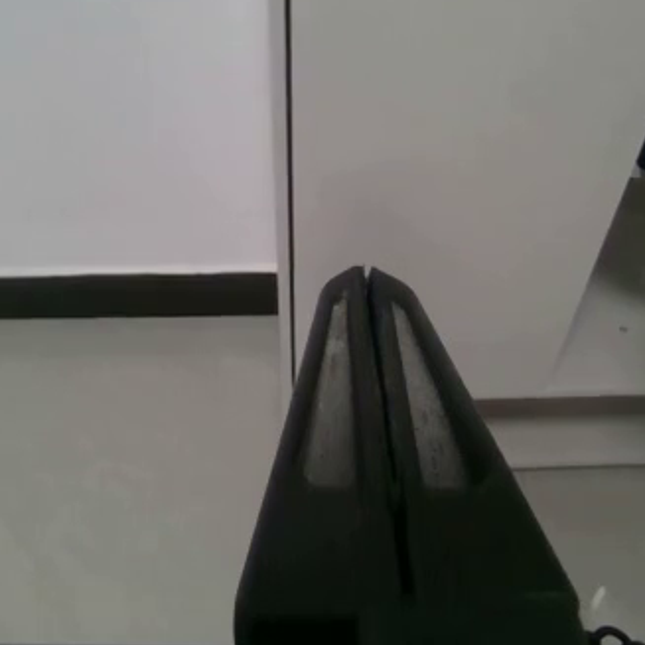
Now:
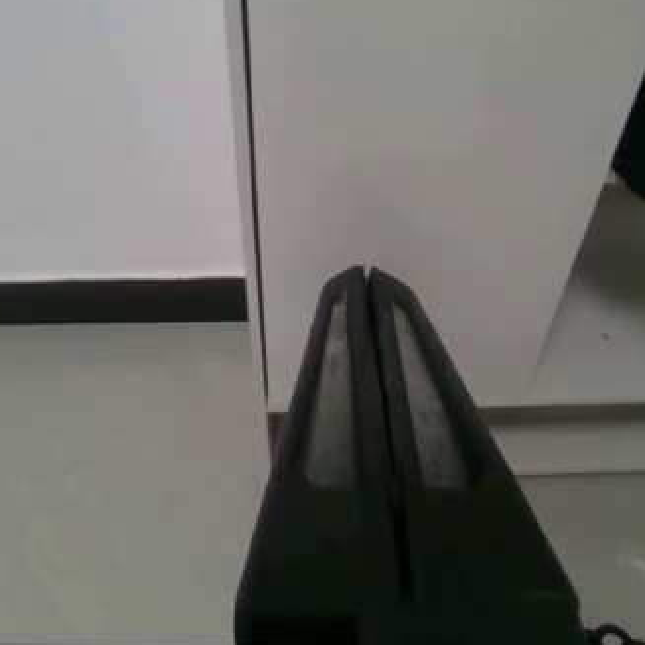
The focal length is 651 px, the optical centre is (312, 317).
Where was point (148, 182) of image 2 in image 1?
[171, 177]
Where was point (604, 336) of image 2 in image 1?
[622, 330]
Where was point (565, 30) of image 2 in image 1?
[595, 26]
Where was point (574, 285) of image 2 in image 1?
[596, 278]
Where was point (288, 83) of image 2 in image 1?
[324, 78]
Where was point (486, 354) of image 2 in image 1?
[508, 346]
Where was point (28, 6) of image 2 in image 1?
[56, 4]
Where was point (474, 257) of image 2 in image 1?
[499, 250]
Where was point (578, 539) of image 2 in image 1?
[596, 530]
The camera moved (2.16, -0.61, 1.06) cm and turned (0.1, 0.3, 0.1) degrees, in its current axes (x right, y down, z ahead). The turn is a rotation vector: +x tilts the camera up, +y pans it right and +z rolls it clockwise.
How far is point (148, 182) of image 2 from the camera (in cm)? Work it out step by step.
In image 1: (171, 177)
Lens distortion: small
Corrected for the turn = (171, 177) rotated by (-0.1, -0.3, -0.1) degrees = (167, 178)
Parallax in x = 167 - 148 = 19 px
Pixels from centre = 167 - 312 = -145 px
Depth = (focal length · move right - pixels from centre · move ahead) / parallax = (651 · 2.16 - (-145) · 1.06) / 19 = (1406.16 - (-153.7)) / 19 = 1559.86 / 19 = 82.1 cm
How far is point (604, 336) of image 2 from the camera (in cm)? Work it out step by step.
In image 1: (622, 330)
Lens distortion: small
Corrected for the turn = (622, 330) rotated by (-0.1, -0.3, -0.1) degrees = (618, 331)
Parallax in x = 618 - 604 = 14 px
Pixels from centre = 618 - 312 = 306 px
Depth = (focal length · move right - pixels from centre · move ahead) / parallax = (651 · 2.16 - 306 · 1.06) / 14 = (1406.16 - 324.36) / 14 = 1081.8 / 14 = 77.3 cm
